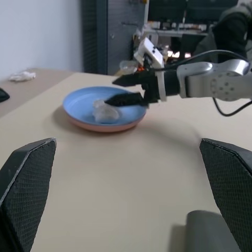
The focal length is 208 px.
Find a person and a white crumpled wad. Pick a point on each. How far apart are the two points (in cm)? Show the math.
Person: pixel (242, 21), depth ≈ 103.3 cm
White crumpled wad: pixel (104, 110), depth ≈ 42.6 cm
Offset across the image ≈ 84.8 cm
Depth offset = 103.3 - 42.6 = 60.7 cm
Total distance = sqrt(offset across the image^2 + depth offset^2) = sqrt(84.8^2 + 60.7^2) = 104.3 cm
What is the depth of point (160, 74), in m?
0.362
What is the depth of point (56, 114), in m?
0.482
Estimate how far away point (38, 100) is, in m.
0.557
